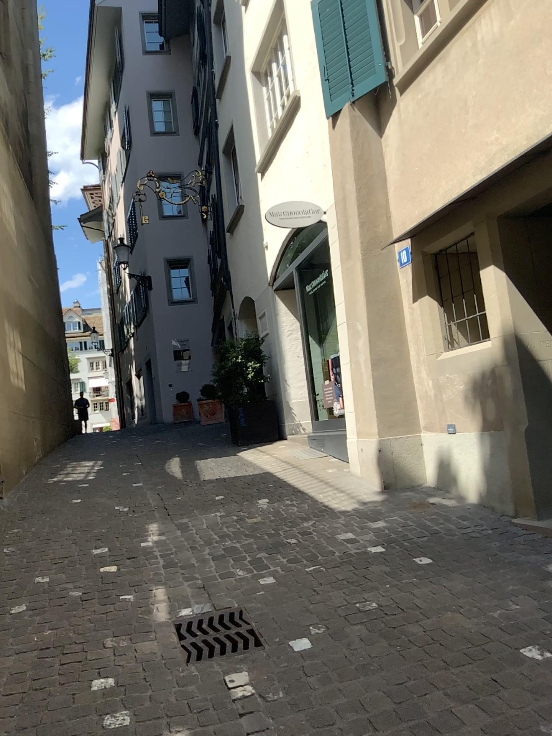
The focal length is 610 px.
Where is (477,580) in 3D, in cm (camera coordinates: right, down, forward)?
(107, 115, 328)

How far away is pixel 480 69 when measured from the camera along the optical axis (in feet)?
14.3

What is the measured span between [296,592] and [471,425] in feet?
6.86

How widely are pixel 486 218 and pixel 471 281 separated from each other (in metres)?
0.52

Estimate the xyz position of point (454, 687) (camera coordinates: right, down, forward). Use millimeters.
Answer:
(677, 1228, 2342)

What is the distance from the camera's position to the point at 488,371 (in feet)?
14.7

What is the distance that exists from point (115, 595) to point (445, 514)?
239 cm

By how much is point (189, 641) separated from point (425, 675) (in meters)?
1.13

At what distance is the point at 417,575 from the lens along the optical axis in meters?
3.44

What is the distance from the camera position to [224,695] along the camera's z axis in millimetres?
2463

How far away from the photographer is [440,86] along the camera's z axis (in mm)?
4898

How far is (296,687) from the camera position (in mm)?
2482

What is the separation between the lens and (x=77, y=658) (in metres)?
2.82

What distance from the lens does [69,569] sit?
400cm

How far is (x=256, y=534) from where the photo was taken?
445 centimetres

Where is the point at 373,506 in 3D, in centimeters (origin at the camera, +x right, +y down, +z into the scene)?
(78, 114, 497)

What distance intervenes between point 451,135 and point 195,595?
12.3 feet
